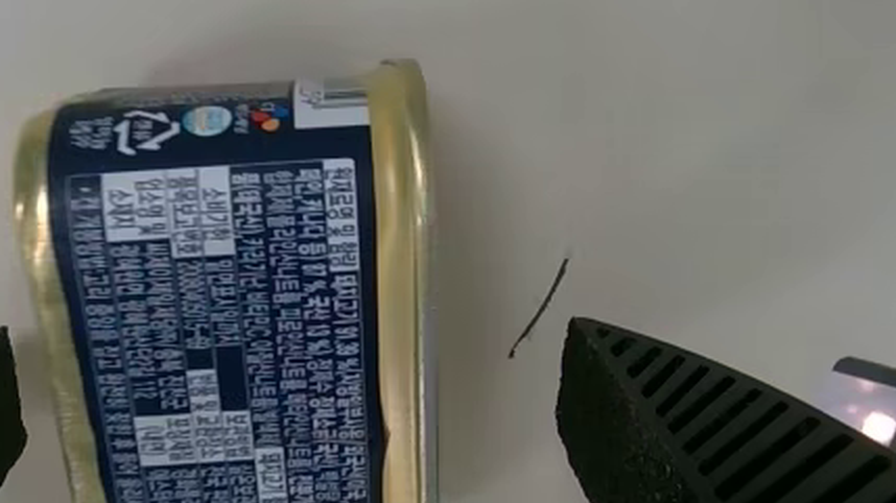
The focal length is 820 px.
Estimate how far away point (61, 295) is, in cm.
10.1
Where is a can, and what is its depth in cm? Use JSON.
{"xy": [224, 243], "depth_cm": 9.9}
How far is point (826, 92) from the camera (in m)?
0.153
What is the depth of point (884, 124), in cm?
15.7
